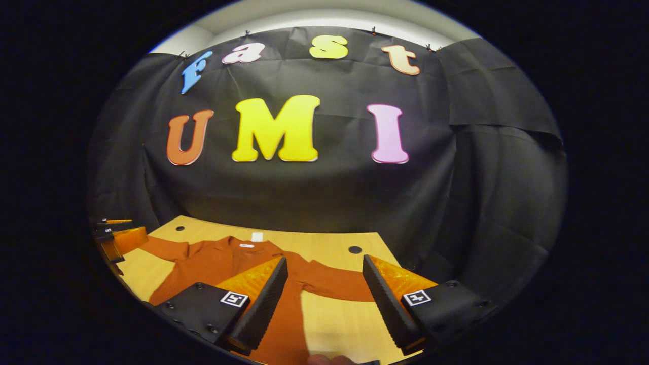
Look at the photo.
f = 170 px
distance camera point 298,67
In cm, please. 53.8
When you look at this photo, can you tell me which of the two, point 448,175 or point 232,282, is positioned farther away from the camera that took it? point 448,175
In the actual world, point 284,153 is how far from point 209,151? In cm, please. 36.4
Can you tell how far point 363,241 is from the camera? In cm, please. 65.0
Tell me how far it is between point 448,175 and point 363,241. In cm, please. 61.2
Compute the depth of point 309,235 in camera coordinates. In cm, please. 69.3
